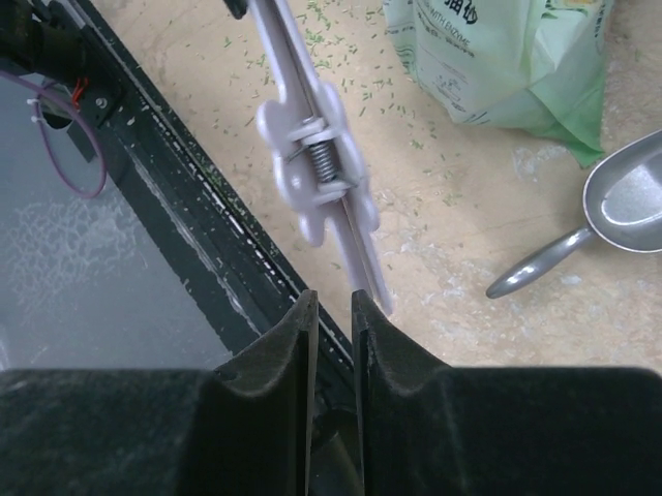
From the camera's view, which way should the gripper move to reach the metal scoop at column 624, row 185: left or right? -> right
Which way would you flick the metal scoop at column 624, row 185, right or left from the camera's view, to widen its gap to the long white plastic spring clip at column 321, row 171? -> right
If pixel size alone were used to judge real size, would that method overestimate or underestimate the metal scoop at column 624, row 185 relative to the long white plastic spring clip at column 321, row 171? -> underestimate
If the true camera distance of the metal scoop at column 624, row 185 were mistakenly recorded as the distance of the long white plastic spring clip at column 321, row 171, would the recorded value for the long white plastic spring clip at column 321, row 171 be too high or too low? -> too high
